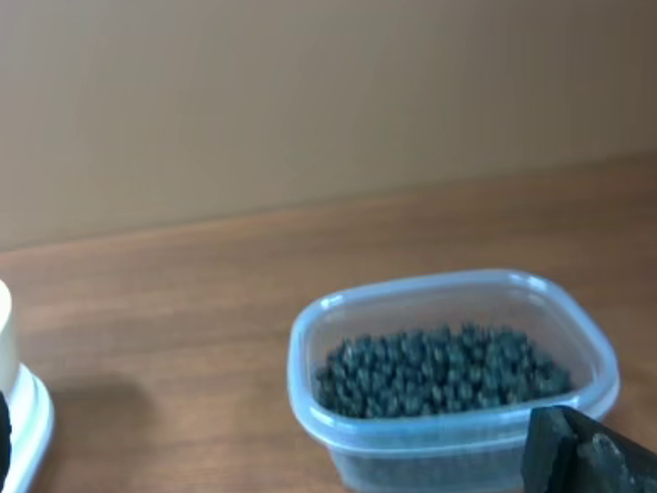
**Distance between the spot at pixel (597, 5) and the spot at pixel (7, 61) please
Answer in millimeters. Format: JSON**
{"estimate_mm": 602}

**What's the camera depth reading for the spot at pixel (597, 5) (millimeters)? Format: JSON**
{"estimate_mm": 563}

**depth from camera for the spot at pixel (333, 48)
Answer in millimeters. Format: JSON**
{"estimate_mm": 558}

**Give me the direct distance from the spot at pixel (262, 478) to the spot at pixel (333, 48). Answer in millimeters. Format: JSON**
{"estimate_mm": 416}

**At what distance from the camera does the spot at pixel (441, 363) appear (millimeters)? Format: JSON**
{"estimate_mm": 315}

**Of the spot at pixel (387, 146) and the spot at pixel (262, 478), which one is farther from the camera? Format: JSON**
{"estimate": "spot at pixel (387, 146)"}

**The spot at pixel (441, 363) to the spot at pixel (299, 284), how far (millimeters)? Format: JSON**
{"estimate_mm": 204}

